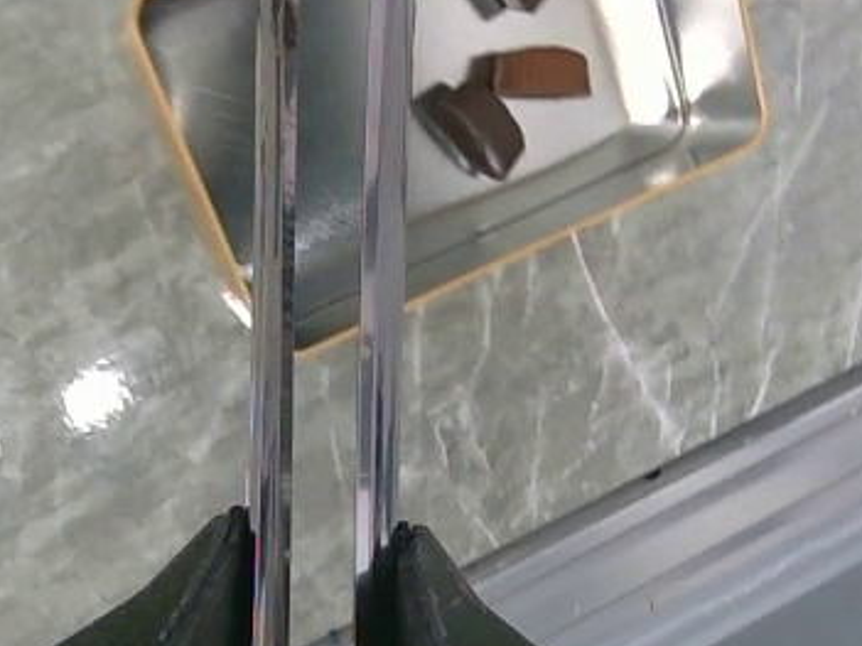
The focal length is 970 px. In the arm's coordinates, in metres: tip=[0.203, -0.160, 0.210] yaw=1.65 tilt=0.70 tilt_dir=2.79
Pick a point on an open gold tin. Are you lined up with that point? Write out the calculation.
Open gold tin: pixel (701, 114)
Spot straight below the gripper: (161, 339)
Offset right in the image ≈ 0.204 m
Offset up in the image ≈ 0.079 m
Image right, in the arm's axes = (cos(yaw), sin(yaw)) = (cos(1.65), sin(1.65)) = (-0.079, 0.997)
Image up, in the arm's axes = (-sin(yaw), cos(yaw)) = (-0.997, -0.079)
Move = offset right × image right + offset up × image up = 0.204 × (-0.079, 0.997) + 0.079 × (-0.997, -0.079) = (-0.095, 0.197) m
New position = tip + move = (0.203, -0.160) + (-0.095, 0.197) = (0.108, 0.037) m
Distance to move = √((-0.095)² + 0.197²) = 0.219 m
Lined up (within 0.02 m)? 0.219 ≥ 0.02, so no
